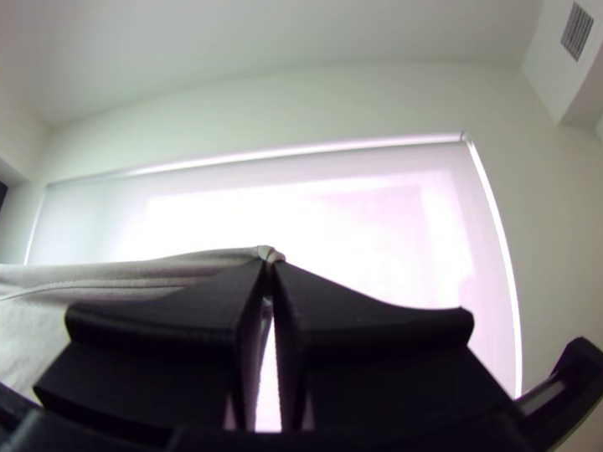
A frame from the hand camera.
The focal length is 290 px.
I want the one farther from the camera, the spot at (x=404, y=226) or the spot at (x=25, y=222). the spot at (x=25, y=222)
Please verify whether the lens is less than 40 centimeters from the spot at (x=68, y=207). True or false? false
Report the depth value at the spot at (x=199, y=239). approx. 81.1 centimeters
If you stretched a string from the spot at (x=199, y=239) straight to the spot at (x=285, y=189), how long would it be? approx. 29.4 centimeters
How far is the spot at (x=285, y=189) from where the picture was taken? approx. 84.4 centimeters
